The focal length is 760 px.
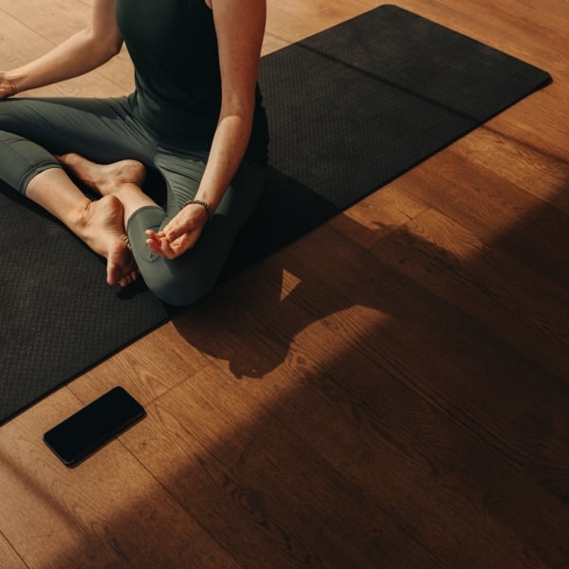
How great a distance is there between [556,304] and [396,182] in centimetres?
62

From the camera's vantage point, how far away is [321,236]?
2.09 metres

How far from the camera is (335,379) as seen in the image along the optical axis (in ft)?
5.69

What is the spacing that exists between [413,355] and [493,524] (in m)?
0.45

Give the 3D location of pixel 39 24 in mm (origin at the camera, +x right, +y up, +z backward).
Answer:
(-984, 1045, -3031)

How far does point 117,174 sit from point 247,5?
650mm

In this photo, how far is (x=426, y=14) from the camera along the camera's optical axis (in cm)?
310

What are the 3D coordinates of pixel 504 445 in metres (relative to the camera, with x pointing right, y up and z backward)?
(0.47, -0.34, -1.61)

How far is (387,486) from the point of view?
154 centimetres

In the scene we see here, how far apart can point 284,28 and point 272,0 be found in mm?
260

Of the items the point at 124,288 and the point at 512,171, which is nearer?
the point at 124,288

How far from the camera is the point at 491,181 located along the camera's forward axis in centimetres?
230

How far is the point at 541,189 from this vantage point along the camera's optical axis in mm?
2277

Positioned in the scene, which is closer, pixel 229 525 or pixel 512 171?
pixel 229 525

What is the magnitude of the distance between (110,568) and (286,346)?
64cm

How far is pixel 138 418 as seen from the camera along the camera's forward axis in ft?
5.43

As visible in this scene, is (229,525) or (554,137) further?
(554,137)

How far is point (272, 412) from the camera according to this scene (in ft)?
5.47

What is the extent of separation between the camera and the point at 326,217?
2141 mm

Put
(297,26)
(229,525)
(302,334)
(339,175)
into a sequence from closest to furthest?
1. (229,525)
2. (302,334)
3. (339,175)
4. (297,26)

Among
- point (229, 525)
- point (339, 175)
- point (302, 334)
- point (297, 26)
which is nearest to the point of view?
point (229, 525)

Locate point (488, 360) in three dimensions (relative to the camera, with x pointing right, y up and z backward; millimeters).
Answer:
(481, -180, -1775)

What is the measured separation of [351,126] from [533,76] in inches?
30.5
